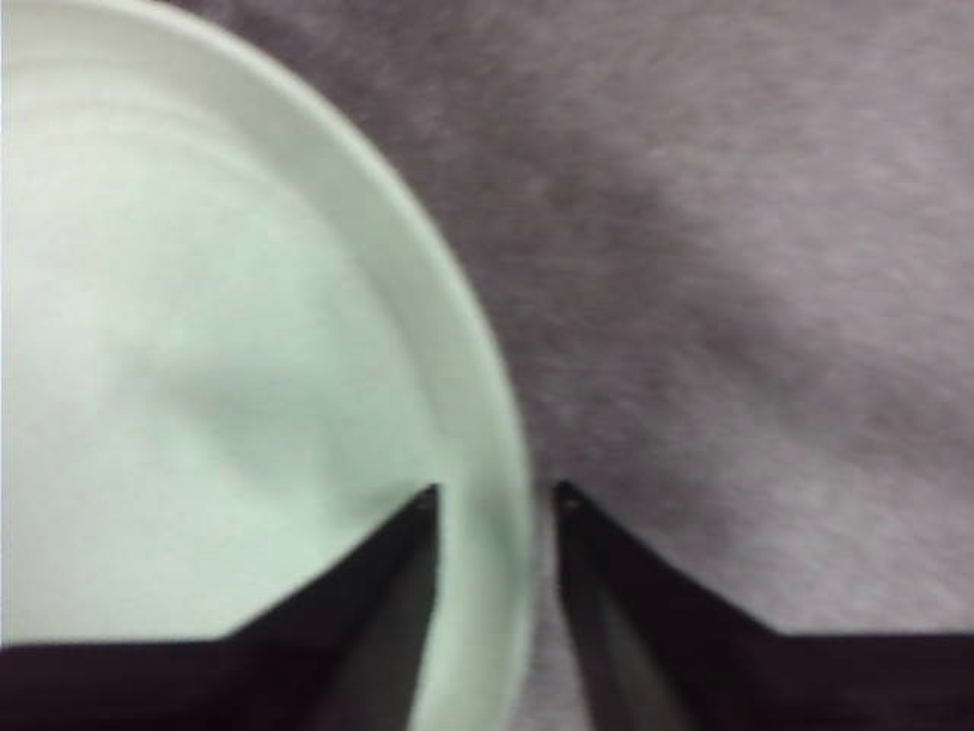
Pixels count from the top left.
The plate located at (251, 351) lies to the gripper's left.
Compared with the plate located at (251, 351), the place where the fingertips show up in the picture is lower.
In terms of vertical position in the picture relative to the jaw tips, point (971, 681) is further down.
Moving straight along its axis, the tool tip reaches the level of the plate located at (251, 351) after 1.3 in.
